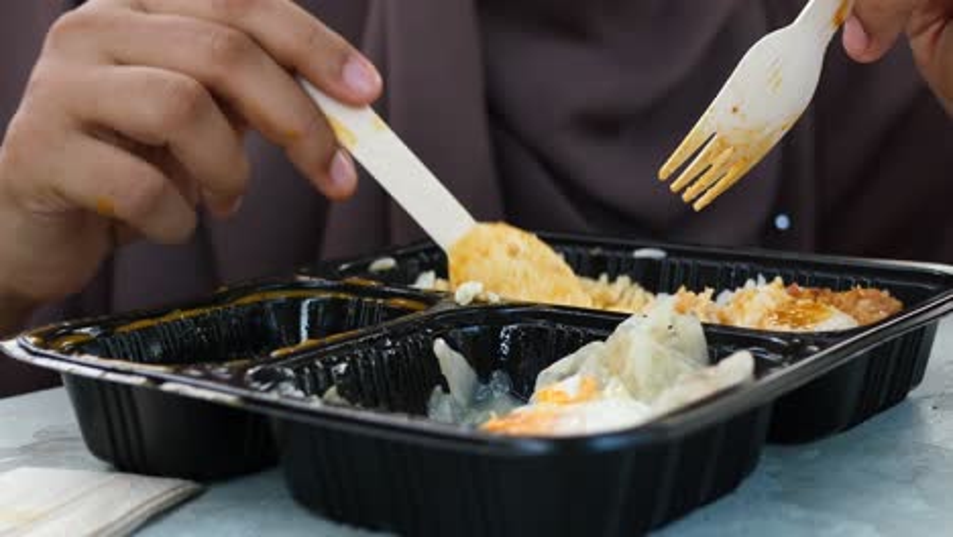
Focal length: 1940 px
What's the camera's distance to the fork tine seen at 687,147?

0.615 m

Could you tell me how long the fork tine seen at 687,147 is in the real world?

0.026 m

